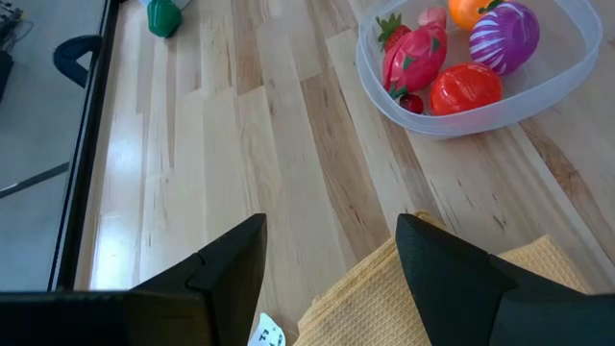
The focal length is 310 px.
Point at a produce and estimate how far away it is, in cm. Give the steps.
Pixel: (504, 37)
Edge pixels: (483, 17), (526, 59)
Span in pixels = sqrt((526 - 483)^2 + (59 - 17)^2) = 60 px
Real span: about 4.9 cm
Distance = focal length * real span / span in pixels = 310 * 4.9 / 60 = 25.3 cm
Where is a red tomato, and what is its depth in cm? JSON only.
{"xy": [466, 89], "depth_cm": 25.1}
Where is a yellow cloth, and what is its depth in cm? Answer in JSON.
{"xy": [357, 316], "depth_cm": 21.6}
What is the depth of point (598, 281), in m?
0.209
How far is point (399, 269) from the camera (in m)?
0.215
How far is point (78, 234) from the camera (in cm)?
39.3
